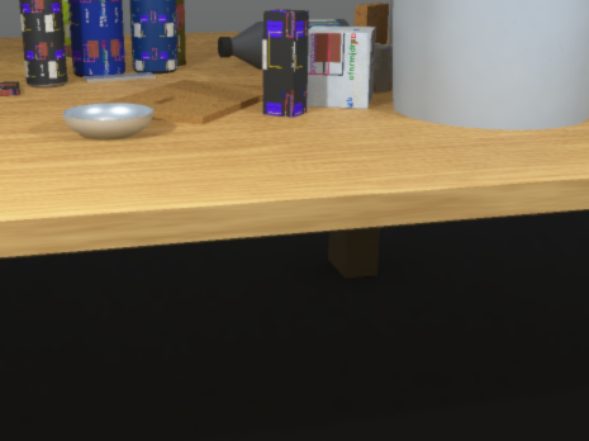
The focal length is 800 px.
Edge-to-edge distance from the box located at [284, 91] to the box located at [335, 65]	3 cm
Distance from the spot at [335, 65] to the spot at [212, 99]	14 cm
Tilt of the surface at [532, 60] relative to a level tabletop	87 deg
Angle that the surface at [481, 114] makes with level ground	85 deg
